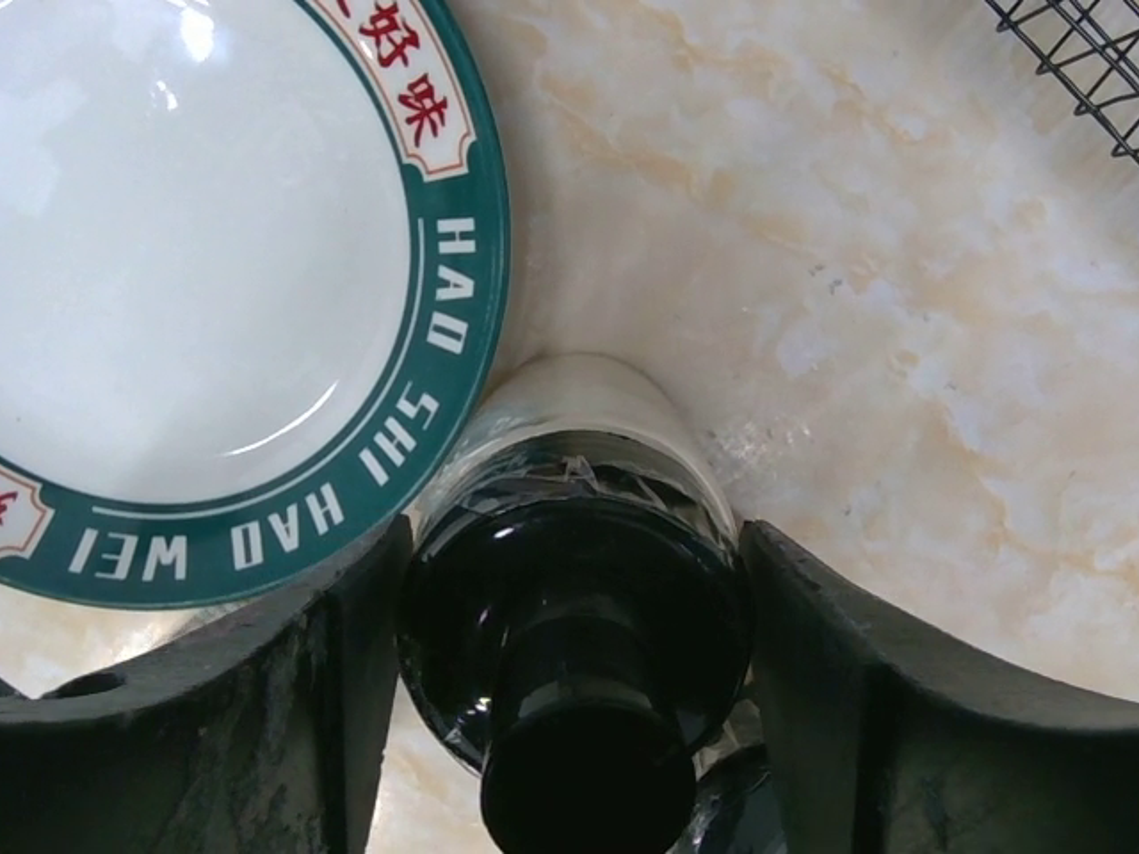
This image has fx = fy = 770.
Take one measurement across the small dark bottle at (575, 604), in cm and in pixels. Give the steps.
Physical size: about 5.3 cm
Edges: (403, 604), (748, 604)
Size in the image = 748 - 403 = 345 px
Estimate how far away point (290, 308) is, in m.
0.21
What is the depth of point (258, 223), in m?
0.20
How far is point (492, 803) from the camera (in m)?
0.09
